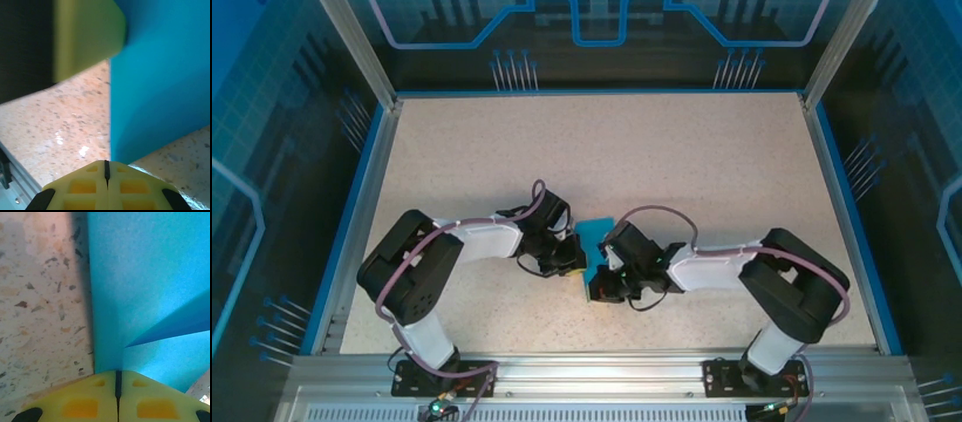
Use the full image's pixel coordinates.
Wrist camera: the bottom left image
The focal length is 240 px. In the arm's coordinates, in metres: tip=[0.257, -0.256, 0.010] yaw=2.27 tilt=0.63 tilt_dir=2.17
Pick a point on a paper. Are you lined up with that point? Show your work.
Paper: pixel (176, 240)
Going straight down, the gripper lands at: (115, 378)
Gap right in the picture ≈ 0.025 m
Gap up in the picture ≈ 0.052 m
Picture right, in the arm's axes = (cos(yaw), sin(yaw)) = (cos(2.27), sin(2.27)) = (-0.644, 0.765)
Picture up, in the arm's axes = (-sin(yaw), cos(yaw)) = (-0.765, -0.644)
Move = gap right * picture right + gap up * picture up = 0.025 * (-0.644, 0.765) + 0.052 * (-0.765, -0.644) = (-0.056, -0.014) m
New position = tip + move = (0.257, -0.256) + (-0.056, -0.014) = (0.201, -0.270) m
Distance to move = sqrt((-0.056)^2 + (-0.014)^2) = 0.058 m
Lined up (within 0.02 m)? 0.058 >= 0.02, so no
